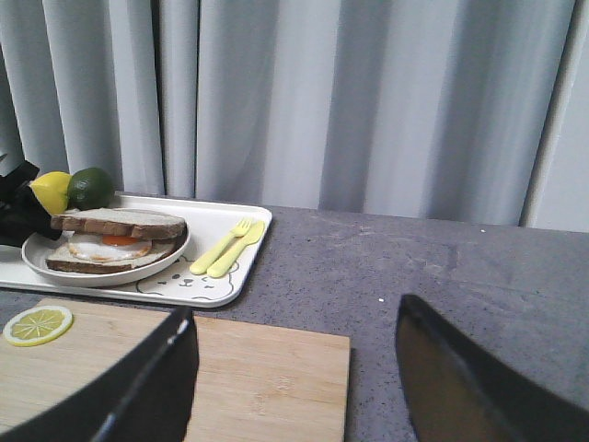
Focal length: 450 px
* **the spot at (487, 33) camera distance (mm):** 658
* **depth at the spot at (130, 52) (mm):** 699
* **the spot at (460, 261)–the spot at (181, 292) distance (mm):** 366
* **the spot at (563, 401) depth estimate (mm):** 68
* **the spot at (437, 256) z distance from camera (mm):** 626
